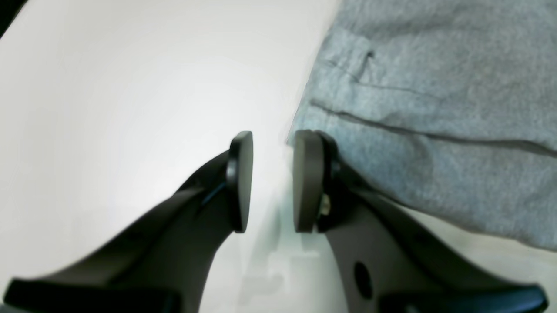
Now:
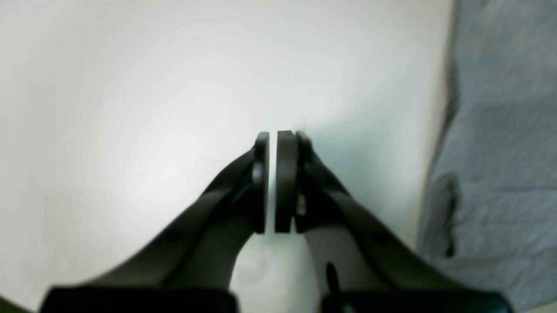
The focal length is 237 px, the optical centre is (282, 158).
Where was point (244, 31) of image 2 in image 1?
[204, 116]
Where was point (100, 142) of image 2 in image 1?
[73, 219]
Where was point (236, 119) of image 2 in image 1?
hidden
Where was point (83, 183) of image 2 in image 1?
[55, 256]
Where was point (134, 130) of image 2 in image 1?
[104, 206]
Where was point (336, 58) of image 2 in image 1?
[288, 135]
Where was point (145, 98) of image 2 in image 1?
[115, 178]
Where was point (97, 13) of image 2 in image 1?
[80, 109]
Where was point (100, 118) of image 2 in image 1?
[75, 196]
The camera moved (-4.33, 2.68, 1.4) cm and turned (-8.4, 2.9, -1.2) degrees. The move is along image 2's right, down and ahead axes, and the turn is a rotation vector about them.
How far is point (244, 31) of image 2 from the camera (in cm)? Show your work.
Match in image 1: (204, 116)
Lens distortion: small
With the camera's turn undone = (204, 116) rotated by (8.4, -2.9, 1.2) degrees = (188, 76)
Parallax in x = 188 − 244 = -56 px
Pixels from centre = 188 − 282 = -94 px
Depth = (focal length × move right − pixels from centre × move ahead) ÷ parallax = (237 × (-4.33) − (-94) × 1.4) ÷ (-56) = (-1026.21 − (-131.6)) ÷ (-56) = -894.61 ÷ (-56) = 16.0 cm
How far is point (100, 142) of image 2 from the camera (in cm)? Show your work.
Match in image 1: (73, 219)
Lens distortion: small
With the camera's turn undone = (73, 219) rotated by (8.4, -2.9, 1.2) degrees = (56, 180)
Parallax in x = 56 − 100 = -44 px
Pixels from centre = 56 − 282 = -226 px
Depth = (focal length × move right − pixels from centre × move ahead) ÷ parallax = (237 × (-4.33) − (-226) × 1.4) ÷ (-44) = (-1026.21 − (-316.4)) ÷ (-44) = -709.81 ÷ (-44) = 16.1 cm
